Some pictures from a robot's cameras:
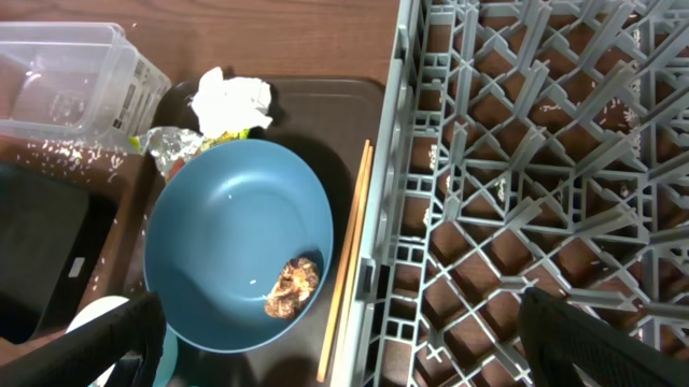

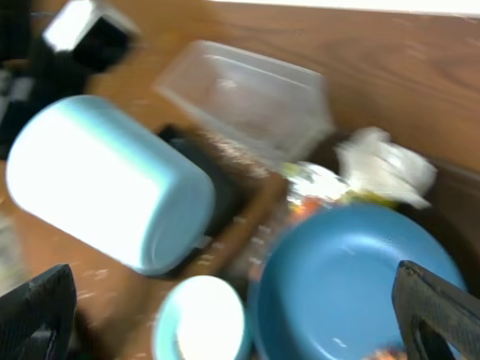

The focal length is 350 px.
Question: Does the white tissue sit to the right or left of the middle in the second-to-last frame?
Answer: Left.

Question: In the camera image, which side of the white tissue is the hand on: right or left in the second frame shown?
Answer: Left.

